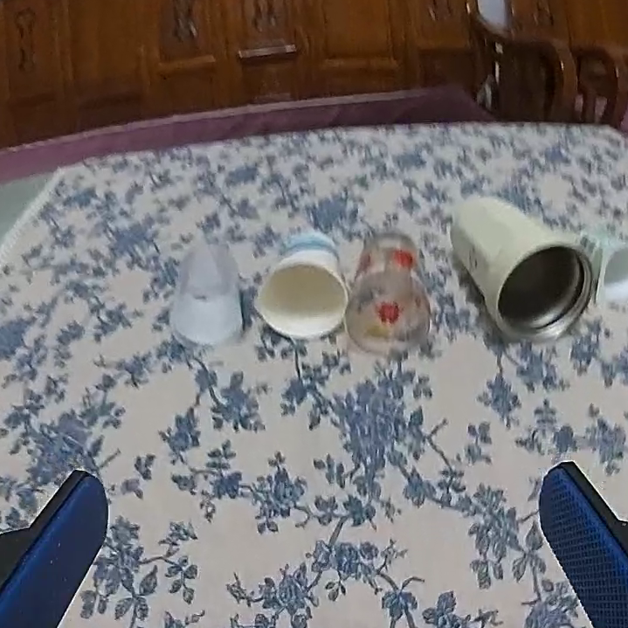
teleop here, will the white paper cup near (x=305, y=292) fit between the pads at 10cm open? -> Yes.
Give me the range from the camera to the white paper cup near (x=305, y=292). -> Close to 42.5cm.
